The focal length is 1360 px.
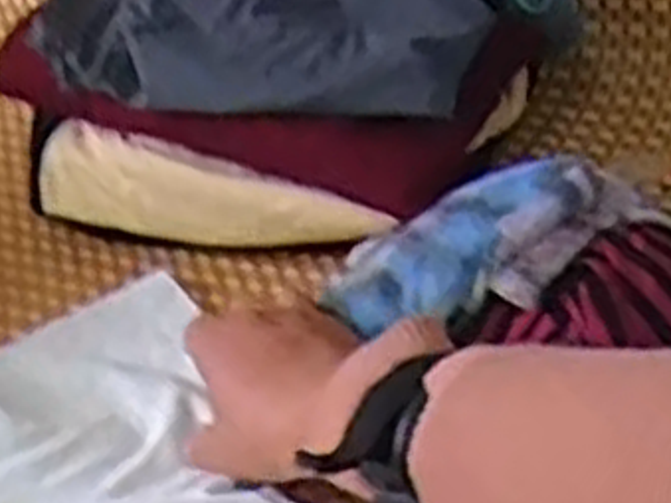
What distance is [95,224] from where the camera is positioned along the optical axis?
82.3cm

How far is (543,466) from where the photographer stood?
0.386m

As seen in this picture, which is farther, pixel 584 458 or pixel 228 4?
pixel 228 4

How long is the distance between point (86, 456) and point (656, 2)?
1.454 feet

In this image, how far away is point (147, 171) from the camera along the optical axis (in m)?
0.780

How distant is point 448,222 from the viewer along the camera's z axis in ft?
2.143

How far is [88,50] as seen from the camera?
758 mm

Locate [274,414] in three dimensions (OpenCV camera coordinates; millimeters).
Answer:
(-25, 65, 546)

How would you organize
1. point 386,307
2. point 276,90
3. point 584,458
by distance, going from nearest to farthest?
point 584,458
point 386,307
point 276,90

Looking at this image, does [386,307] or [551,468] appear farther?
[386,307]

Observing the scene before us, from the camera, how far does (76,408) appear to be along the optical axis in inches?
27.05

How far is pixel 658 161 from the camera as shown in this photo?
788 millimetres

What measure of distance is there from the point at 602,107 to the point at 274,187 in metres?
0.231

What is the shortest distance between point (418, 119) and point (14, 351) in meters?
0.246

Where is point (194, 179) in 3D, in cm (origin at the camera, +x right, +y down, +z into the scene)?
(-7.7, -3.9, 76.4)

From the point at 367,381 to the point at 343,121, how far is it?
22.8 centimetres

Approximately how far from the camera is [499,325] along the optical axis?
2.070ft

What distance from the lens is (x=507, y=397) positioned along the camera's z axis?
42.3 cm

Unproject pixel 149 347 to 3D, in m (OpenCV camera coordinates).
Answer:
(-0.096, 0.050, 0.717)

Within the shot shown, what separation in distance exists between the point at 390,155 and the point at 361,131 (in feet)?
0.062

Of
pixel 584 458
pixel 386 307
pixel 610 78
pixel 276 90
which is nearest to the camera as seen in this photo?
pixel 584 458

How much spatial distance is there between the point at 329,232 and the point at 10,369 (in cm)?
18.1

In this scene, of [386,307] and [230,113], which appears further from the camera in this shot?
[230,113]
